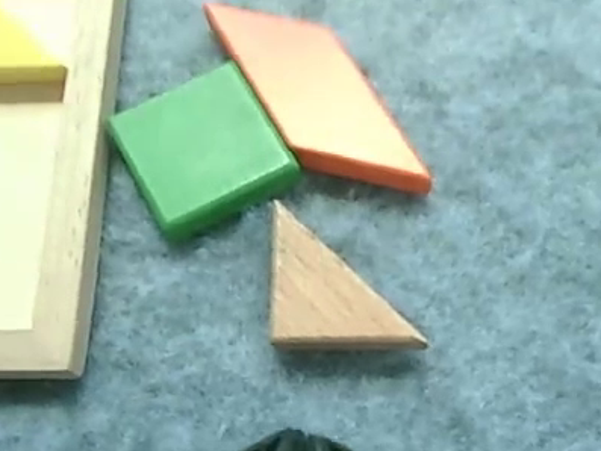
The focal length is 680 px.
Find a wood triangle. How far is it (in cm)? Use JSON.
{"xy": [324, 292], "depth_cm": 15.4}
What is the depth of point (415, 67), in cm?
18.3
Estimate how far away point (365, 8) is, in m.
0.19
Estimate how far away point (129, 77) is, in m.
0.18
